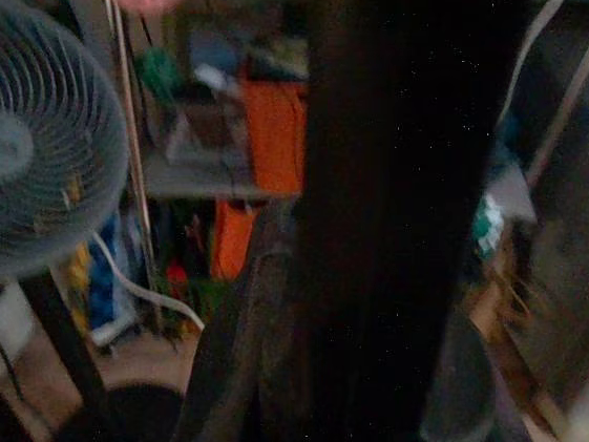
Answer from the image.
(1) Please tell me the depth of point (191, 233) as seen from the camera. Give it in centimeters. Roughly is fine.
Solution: 91
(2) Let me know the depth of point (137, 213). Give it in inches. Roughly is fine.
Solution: 33
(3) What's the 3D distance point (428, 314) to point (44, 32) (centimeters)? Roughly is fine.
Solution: 44
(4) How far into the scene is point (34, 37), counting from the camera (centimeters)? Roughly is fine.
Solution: 38
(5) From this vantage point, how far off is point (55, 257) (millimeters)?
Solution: 416
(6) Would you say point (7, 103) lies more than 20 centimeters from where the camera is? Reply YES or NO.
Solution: YES
